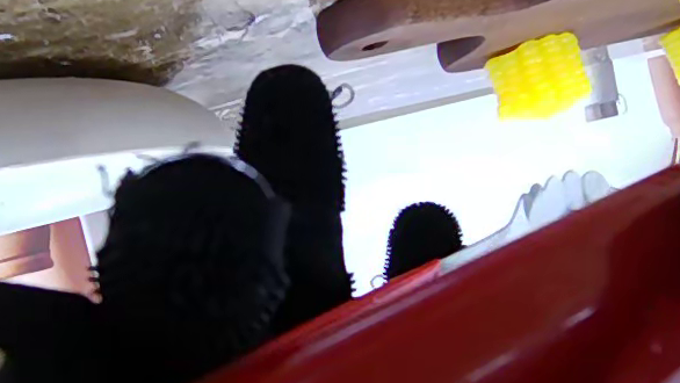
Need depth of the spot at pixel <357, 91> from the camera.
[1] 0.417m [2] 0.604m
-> [1] 0.417m
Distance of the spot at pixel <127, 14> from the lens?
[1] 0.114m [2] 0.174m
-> [2] 0.174m
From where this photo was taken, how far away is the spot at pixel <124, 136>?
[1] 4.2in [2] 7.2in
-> [2] 7.2in
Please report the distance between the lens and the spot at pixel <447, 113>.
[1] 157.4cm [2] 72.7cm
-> [2] 72.7cm
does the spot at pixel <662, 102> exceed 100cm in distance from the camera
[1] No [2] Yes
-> [1] No
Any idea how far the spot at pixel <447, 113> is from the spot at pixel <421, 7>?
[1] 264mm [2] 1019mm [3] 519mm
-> [3] 519mm
